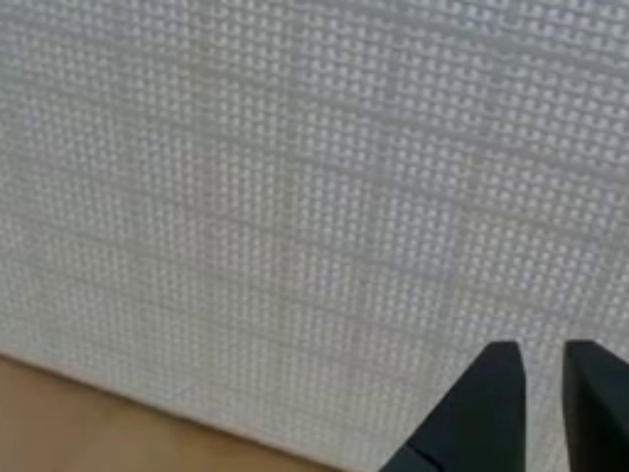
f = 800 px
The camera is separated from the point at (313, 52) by 205 mm.
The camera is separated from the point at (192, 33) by 215 mm.
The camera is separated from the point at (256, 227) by 240 mm.
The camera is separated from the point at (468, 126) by 199 mm.
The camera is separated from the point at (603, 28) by 175 mm.
